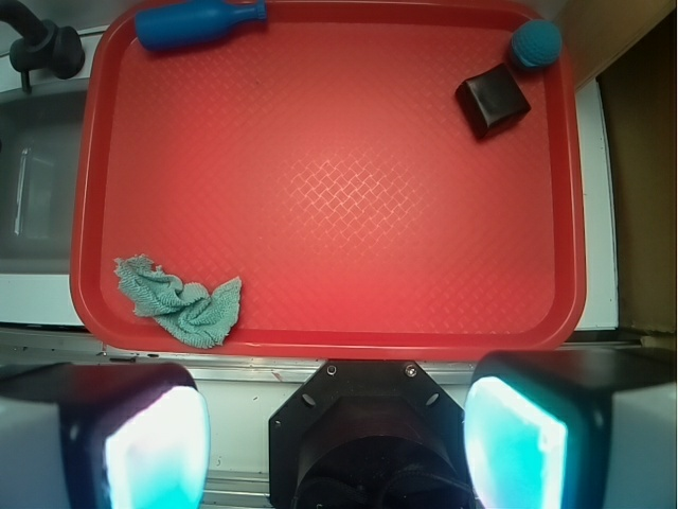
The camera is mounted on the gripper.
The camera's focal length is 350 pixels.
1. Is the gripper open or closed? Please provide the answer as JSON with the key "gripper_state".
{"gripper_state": "open"}
2. Does the ball @ (537, 45) lie beyond 40 cm of the camera? (yes/no)
no
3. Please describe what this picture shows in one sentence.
The picture shows a red tray, seen from above, holding a blue bottle, a blue textured ball, a dark block and a crumpled green cloth, with parts of a gripper visible along the bottom edge.
4. What's the depth of the block @ (493, 101) in this frame in cm? A rough figure will do. Leave out the unit.
28
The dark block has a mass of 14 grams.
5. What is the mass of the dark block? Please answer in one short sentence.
The dark block has a mass of 14 grams.
6. Give me the range from the camera to the tray @ (319, 330). Report lengths in cm. A rough figure will do. Leave out the unit.
28
7. From where this photo was taken, how far away is the surface at (271, 69) in cm? A rough figure will do. Leave out the unit.
30
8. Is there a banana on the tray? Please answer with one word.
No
